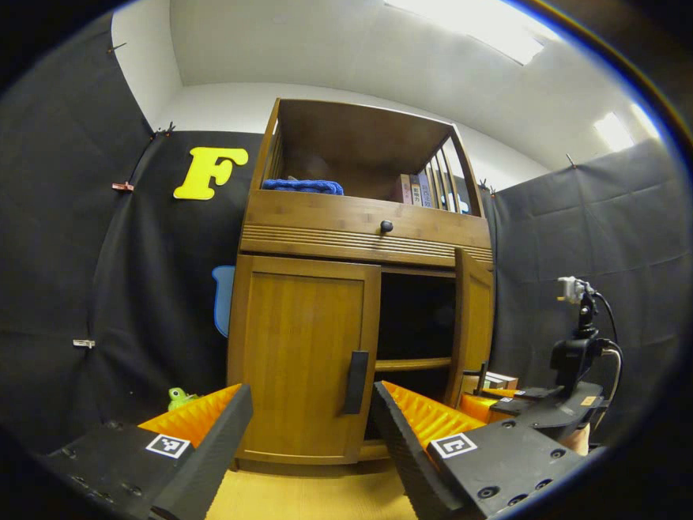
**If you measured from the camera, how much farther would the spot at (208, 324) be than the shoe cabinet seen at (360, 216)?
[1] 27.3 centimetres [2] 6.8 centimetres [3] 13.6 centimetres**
1

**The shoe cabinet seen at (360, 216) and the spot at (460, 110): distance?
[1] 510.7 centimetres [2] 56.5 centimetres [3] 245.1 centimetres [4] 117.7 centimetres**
3

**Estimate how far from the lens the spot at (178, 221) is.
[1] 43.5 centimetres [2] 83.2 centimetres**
2

